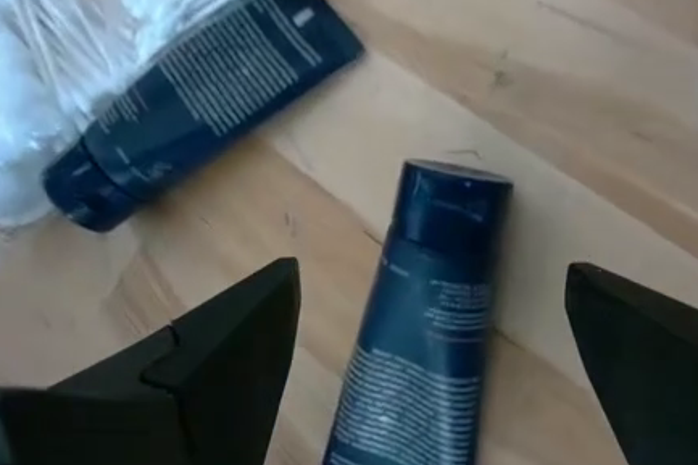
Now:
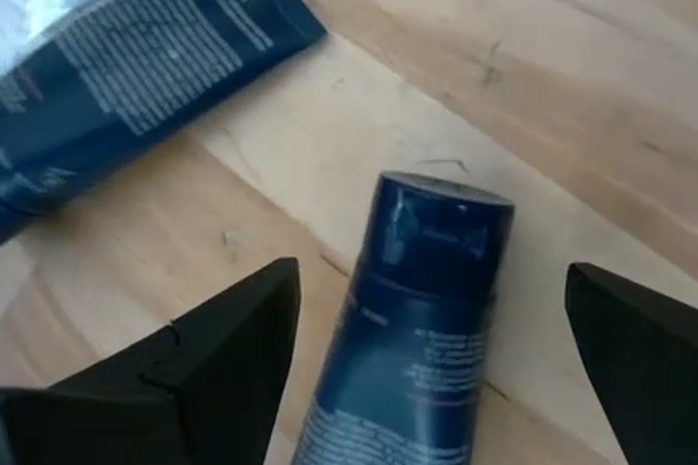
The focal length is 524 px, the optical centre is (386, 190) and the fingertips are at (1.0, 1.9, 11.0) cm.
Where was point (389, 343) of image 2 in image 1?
[411, 291]
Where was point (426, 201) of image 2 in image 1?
[439, 179]
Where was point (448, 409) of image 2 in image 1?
[461, 345]
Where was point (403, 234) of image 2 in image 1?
[419, 206]
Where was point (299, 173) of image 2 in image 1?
[344, 164]
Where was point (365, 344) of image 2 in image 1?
[393, 293]
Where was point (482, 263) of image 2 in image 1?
[483, 227]
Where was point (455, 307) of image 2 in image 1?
[462, 262]
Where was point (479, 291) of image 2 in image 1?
[481, 249]
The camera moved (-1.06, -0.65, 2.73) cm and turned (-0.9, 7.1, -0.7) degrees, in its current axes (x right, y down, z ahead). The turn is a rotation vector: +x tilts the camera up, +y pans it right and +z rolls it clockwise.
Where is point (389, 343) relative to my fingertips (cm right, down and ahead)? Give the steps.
Match in image 1: (411, 291)
Lens distortion: small
With the camera's turn undone = (411, 291) rotated by (0.9, -7.1, 0.7) degrees = (345, 283)
Shift in y = 283 - 343 = -60 px
Pixels from centre = 283 - 190 = 93 px
Depth = (focal length × move down - pixels from centre × move ahead) / shift = (524 × (-0.65) - 93 × 2.73) / (-60) = (-340.6 - 253.89) / (-60) = -594.49 / (-60) = 9.9 cm
Right of the camera = (x - centre x) × depth / focal length = (389 - 386) × 9.9 / 524 = 0.1 cm
Down from the camera = (y - centre y) × depth / focal length = (343 - 190) × 9.9 / 524 = 2.9 cm
From the fingertips = (right, down, depth) - fingertips = (0.1, 2.9, 9.9) - (1.0, 1.9, 11.0) = (-0.9, 1.0, -1.1) cm
Between the fingers? yes
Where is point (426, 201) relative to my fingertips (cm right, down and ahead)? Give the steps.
Match in image 1: (439, 179)
Lens distortion: small
With the camera's turn undone = (439, 179) rotated by (0.9, -7.1, 0.7) degrees = (374, 171)
Shift in x = 374 - 426 = -52 px
Pixels from centre = 374 - 386 = -12 px
Depth = (focal length × move right - pixels from centre × move ahead) / shift = (524 × (-1.06) - (-12) × 2.73) / (-52) = (-555.44 - (-32.76)) / (-52) = -522.68 / (-52) = 10.1 cm
Right of the camera = (x - centre x) × depth / focal length = (426 - 386) × 10.1 / 524 = 0.8 cm
Down from the camera = (y - centre y) × depth / focal length = (201 - 190) × 10.1 / 524 = 0.2 cm
From the fingertips = (right, down, depth) - fingertips = (0.8, 0.2, 10.1) - (1.0, 1.9, 11.0) = (-0.2, -1.7, -0.9) cm
Between the fingers? no
